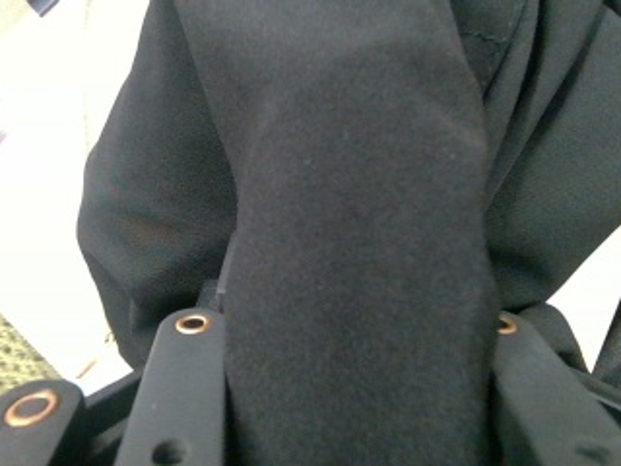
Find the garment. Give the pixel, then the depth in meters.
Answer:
(361, 195), 0.064 meters

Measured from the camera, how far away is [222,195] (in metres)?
0.103

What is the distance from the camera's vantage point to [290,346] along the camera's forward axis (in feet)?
0.202

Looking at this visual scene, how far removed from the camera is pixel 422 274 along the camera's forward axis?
6.3 centimetres

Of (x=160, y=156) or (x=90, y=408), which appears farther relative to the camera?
(x=160, y=156)

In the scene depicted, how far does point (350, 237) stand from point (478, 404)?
31mm

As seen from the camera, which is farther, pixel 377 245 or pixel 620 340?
pixel 620 340

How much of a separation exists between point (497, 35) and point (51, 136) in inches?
17.43

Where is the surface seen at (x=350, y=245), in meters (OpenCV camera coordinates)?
(0.006, 0.002, 0.063)

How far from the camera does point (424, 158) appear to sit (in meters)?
0.065

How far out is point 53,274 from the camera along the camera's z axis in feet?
1.018

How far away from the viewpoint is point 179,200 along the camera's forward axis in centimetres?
10.5

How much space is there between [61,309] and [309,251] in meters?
0.295

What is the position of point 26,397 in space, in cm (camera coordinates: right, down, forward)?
(-4.4, 2.6, 6.2)

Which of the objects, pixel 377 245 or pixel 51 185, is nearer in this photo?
pixel 377 245

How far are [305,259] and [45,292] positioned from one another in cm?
31.5

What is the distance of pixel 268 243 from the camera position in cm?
6.6

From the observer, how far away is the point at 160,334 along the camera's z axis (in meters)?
0.078
